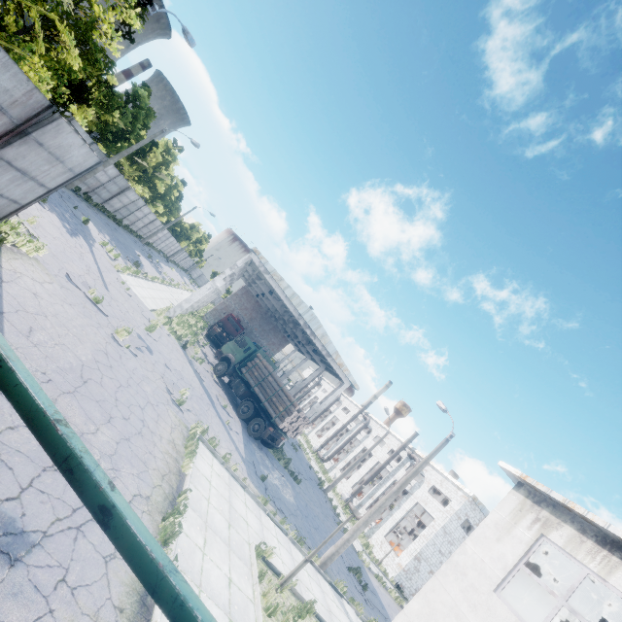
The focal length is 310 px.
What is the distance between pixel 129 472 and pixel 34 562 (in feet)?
10.0

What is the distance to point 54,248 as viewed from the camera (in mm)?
12828

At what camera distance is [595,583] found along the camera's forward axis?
10.8m

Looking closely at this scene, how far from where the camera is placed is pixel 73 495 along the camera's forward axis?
17.9 feet

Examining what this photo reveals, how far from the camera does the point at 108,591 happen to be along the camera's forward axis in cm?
481

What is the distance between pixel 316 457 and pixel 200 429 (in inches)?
1590

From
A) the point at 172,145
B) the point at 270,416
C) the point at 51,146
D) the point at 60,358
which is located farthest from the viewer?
the point at 172,145

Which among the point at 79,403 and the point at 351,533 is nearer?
the point at 79,403

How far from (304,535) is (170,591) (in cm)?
1821

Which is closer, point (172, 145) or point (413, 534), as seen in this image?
point (172, 145)

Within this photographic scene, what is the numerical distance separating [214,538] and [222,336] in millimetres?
26760

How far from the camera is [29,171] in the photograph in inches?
356

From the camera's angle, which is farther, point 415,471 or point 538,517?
point 415,471

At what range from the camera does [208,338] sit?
1334 inches

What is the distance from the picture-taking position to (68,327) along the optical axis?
9.34 meters

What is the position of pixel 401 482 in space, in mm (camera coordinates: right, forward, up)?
(4456, 15250, -8411)

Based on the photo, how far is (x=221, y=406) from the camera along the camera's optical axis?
740 inches

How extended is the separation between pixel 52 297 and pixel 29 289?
0.88m

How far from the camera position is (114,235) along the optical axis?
27422 millimetres

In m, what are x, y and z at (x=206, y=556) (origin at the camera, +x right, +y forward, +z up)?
(-2.53, 7.54, -5.95)

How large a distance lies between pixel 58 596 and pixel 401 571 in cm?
3451

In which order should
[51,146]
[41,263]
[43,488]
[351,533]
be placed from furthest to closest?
[351,533], [41,263], [51,146], [43,488]

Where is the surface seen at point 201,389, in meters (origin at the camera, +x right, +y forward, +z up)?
(-6.21, 17.67, -4.45)
